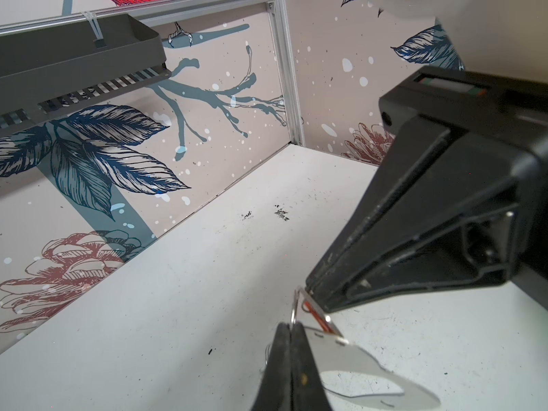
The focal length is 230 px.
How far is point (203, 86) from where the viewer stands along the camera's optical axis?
2.026 ft

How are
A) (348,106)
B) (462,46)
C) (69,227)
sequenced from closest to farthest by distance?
(462,46)
(69,227)
(348,106)

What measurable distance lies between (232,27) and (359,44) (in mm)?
335

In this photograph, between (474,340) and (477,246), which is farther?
(474,340)

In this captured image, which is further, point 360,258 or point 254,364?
point 254,364

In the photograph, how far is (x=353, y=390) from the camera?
29.8cm

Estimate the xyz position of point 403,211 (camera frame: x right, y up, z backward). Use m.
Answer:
(0.045, -0.002, -0.077)

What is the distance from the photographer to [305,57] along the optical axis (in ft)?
2.24

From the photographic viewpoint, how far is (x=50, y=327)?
48.9 centimetres

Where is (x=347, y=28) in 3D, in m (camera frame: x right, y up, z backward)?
(0.183, 0.408, -0.550)

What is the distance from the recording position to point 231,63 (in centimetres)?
64.5

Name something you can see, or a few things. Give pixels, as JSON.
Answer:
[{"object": "red-tagged metal key", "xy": [320, 320]}, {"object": "flat curved keyring", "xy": [359, 359]}, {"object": "thin wire ring", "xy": [295, 306]}]

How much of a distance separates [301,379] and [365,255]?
0.04 meters

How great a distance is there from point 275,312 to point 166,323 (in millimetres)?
201

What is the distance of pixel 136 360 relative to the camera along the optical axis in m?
0.40

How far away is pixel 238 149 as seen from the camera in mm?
750

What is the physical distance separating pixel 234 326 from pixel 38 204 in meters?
0.44

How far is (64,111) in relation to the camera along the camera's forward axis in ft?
1.16
